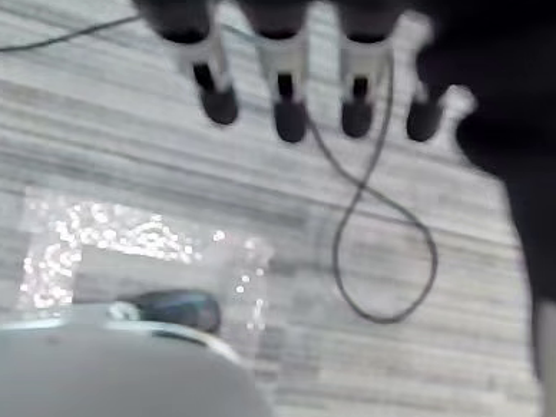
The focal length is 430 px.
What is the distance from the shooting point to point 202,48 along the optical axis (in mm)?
115

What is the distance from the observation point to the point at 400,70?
698 mm

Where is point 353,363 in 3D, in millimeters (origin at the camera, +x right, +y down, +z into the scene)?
(113, 232, 631)

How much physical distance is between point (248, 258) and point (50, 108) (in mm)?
324

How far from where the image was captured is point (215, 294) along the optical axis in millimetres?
608

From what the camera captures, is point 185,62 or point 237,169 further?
point 237,169

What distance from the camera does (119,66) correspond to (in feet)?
2.086

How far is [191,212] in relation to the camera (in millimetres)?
620

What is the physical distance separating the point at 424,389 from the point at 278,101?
2.072ft

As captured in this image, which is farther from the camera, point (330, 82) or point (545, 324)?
point (330, 82)

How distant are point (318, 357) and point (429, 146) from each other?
38.0cm

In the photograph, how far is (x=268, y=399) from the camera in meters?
0.606

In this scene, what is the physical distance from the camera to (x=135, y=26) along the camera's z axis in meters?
0.648

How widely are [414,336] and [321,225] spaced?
0.230m

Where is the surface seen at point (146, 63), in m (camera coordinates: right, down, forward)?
(-0.180, -0.203, 0.643)

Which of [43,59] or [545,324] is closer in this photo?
[545,324]

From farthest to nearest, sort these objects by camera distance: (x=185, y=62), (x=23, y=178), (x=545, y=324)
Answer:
(x=23, y=178)
(x=185, y=62)
(x=545, y=324)

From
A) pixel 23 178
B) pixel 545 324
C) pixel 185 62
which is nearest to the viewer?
pixel 545 324

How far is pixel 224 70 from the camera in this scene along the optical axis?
13.3cm

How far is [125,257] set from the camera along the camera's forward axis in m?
0.601

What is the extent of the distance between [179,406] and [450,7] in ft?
0.459

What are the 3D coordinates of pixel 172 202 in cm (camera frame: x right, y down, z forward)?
(-14.2, -0.8, 61.9)

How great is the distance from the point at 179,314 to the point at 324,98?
378 millimetres
